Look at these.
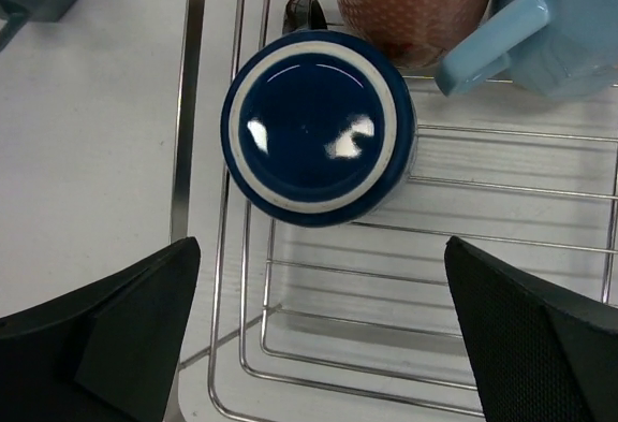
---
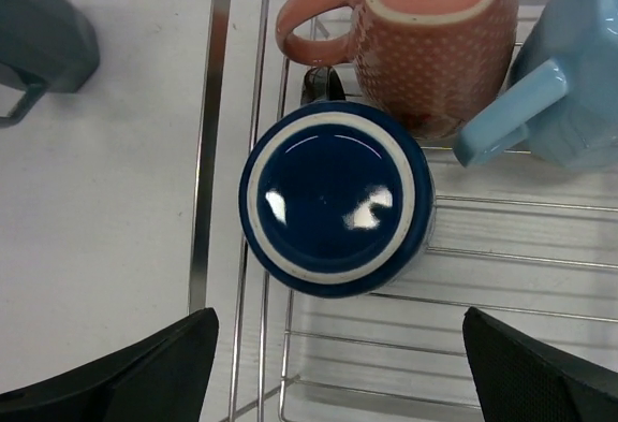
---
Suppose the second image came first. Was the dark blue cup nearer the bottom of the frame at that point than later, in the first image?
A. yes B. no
A. yes

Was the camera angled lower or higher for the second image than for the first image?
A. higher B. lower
A. higher

